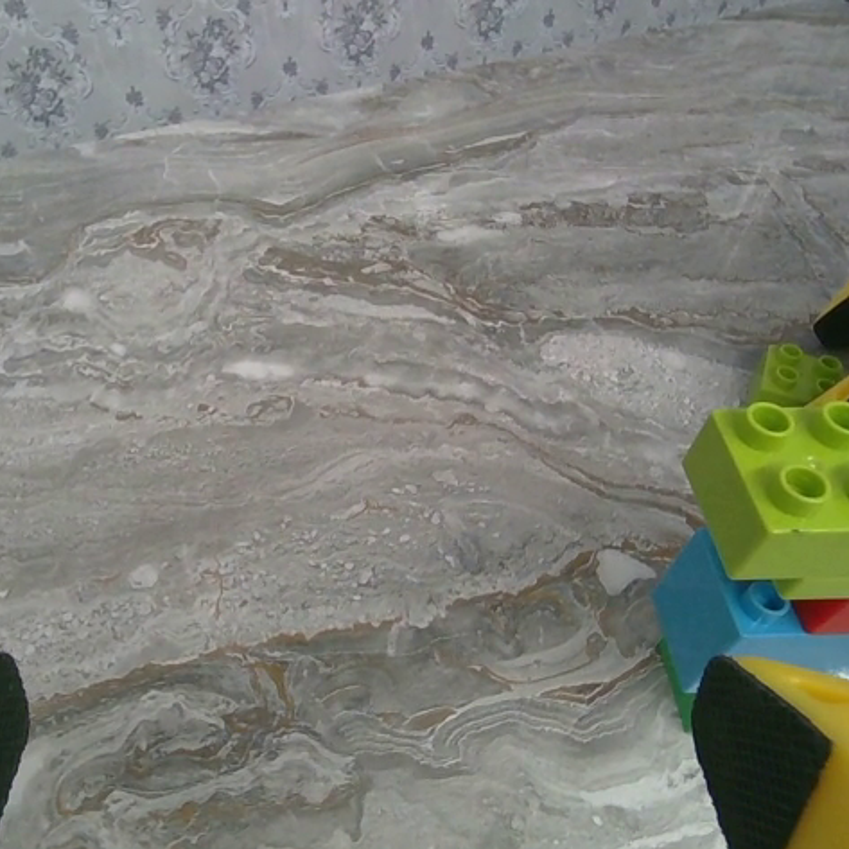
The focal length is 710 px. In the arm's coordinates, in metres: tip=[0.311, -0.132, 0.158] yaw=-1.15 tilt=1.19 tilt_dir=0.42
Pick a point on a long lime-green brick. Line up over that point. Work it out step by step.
Long lime-green brick: pixel (801, 498)
Spot straight below the gripper: below the picture
Offset right in the picture ≈ 0.084 m
Offset up in the picture ≈ 0.043 m
Picture right, in the arm's axes = (cos(yaw), sin(yaw)) = (cos(-1.15), sin(-1.15)) = (0.408, -0.913)
Picture up, in the arm's axes = (-sin(yaw), cos(yaw)) = (0.913, 0.408)
Move = offset right * picture right + offset up * picture up = 0.084 * (0.408, -0.913) + 0.043 * (0.913, 0.408) = (0.074, -0.059) m
New position = tip + move = (0.311, -0.132) + (0.074, -0.059) = (0.385, -0.191) m
Distance to move = sqrt(0.074^2 + (-0.059)^2) = 0.095 m
Lined up before the move (within 0.02 m)? 0.095 >= 0.02, so no
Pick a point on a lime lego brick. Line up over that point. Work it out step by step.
Lime lego brick: pixel (790, 377)
Spot straight below the gripper: below the picture
Offset right in the picture ≈ 0.191 m
Offset up in the picture ≈ 0.189 m
Picture right, in the arm's axes = (cos(yaw), sin(yaw)) = (cos(-1.15), sin(-1.15)) = (0.408, -0.913)
Picture up, in the arm's axes = (-sin(yaw), cos(yaw)) = (0.913, 0.408)
Move = offset right * picture right + offset up * picture up = 0.191 * (0.408, -0.913) + 0.189 * (0.913, 0.408) = (0.250, -0.097) m
New position = tip + move = (0.311, -0.132) + (0.250, -0.097) = (0.561, -0.229) m
Distance to move = sqrt(0.250^2 + (-0.097)^2) = 0.268 m
Lined up before the move (within 0.02 m)? 0.268 >= 0.02, so no
